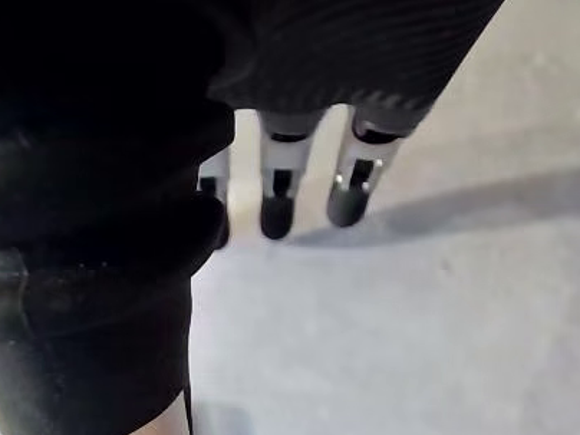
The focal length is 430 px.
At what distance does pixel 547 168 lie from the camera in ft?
0.63

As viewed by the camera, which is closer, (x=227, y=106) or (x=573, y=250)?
(x=227, y=106)

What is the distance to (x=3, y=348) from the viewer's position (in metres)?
0.05

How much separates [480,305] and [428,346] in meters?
0.03

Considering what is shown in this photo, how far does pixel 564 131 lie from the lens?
0.19 m

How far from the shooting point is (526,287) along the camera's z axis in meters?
0.19

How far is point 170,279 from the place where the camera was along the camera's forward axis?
0.06 meters

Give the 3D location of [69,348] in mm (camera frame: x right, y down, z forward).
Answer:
(-31, 18, 56)

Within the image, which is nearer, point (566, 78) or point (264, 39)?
point (264, 39)

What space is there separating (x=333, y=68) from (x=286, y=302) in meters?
0.12

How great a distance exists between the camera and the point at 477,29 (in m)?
0.09

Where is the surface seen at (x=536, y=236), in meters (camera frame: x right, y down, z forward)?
(0.098, 0.008, 0.189)

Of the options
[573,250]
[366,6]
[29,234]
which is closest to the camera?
[29,234]

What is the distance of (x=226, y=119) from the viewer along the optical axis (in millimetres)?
68

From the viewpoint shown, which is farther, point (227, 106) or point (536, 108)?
point (536, 108)

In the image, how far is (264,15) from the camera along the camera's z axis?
0.07 m

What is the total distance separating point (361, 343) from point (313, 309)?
0.03 meters

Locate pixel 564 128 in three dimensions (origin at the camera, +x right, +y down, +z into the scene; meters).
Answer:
(0.109, -0.035, 0.193)

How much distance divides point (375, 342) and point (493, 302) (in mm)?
50

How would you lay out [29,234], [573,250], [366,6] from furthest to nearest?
[573,250] → [366,6] → [29,234]

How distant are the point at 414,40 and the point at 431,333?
13.3 cm

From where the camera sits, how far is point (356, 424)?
0.605 feet
